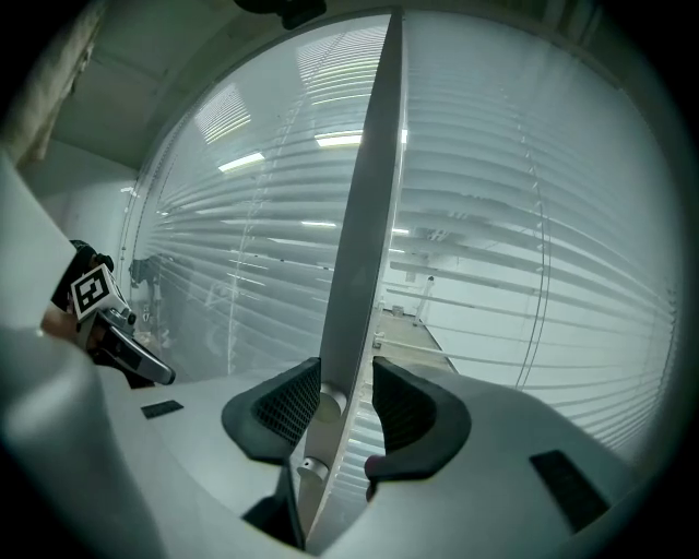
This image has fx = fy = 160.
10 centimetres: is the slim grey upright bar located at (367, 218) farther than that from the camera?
Yes
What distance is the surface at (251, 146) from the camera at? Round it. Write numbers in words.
Twenty-one centimetres
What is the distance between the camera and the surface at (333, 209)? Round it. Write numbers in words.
Seventeen centimetres
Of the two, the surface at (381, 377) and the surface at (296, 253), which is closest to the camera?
The surface at (381, 377)
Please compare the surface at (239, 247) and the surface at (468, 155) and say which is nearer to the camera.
The surface at (468, 155)
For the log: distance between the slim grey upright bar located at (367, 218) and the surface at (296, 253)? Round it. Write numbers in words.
Nine centimetres
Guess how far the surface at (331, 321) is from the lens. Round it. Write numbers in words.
Thirteen centimetres
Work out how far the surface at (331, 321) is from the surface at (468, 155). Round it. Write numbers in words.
Twenty centimetres
